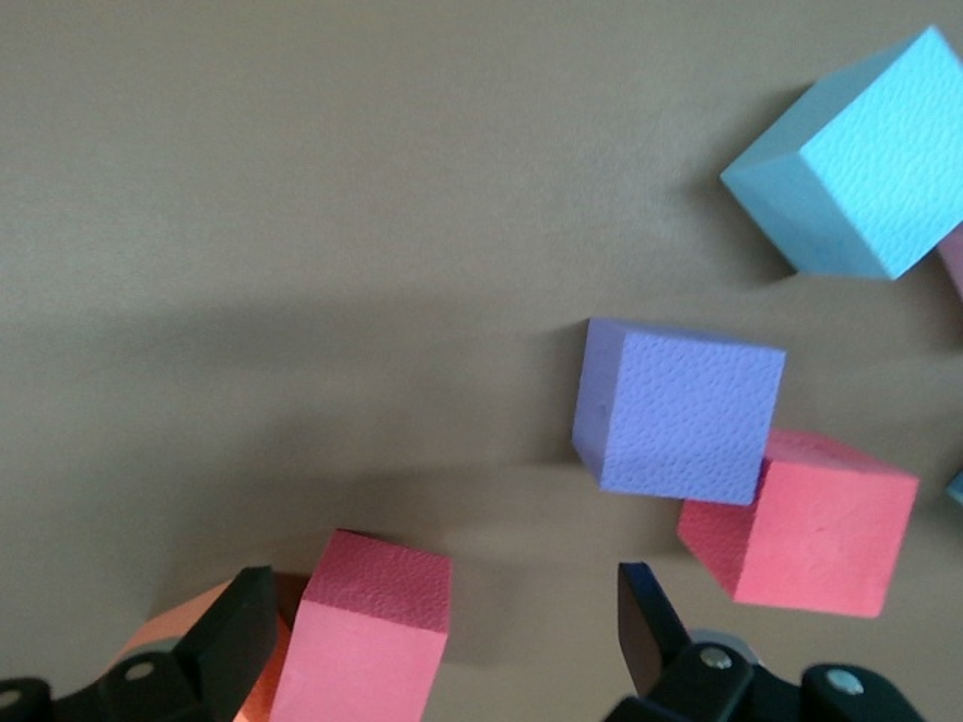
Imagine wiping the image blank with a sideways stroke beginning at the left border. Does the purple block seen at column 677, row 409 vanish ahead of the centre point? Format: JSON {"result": "no"}
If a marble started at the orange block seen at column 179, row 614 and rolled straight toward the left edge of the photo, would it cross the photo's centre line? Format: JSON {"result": "no"}
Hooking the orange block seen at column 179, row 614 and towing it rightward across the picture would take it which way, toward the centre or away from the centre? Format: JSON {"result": "toward the centre"}
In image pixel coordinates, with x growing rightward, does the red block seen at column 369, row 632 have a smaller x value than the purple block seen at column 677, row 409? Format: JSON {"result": "yes"}
